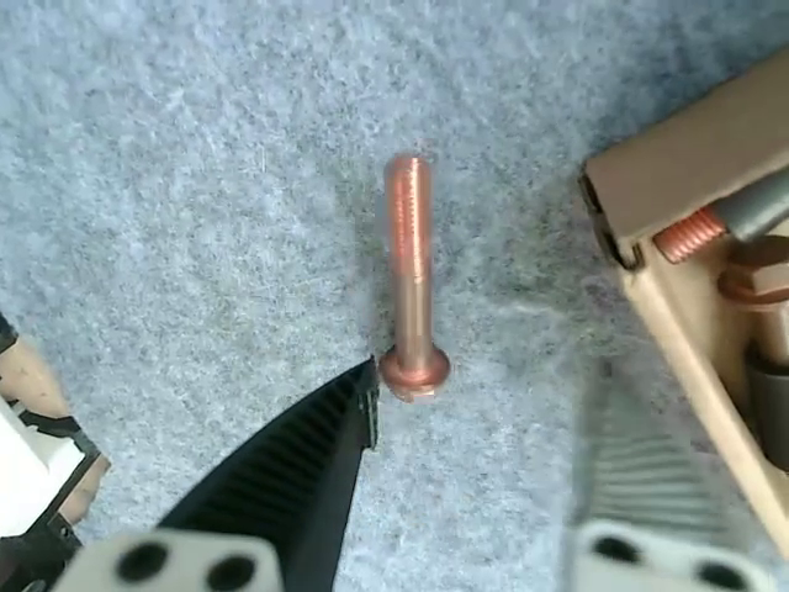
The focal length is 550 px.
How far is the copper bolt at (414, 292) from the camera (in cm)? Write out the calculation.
Physical size ≈ 6.5 cm
Edges: (414, 157), (414, 396)
Apparent size = 396 − 157 = 239 px
Depth = focal length × physical size ÷ apparent size = 550 × 6.5 ÷ 239 = 15.0 cm
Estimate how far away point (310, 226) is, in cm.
15.5
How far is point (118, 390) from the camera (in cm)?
19.6
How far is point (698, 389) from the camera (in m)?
0.102
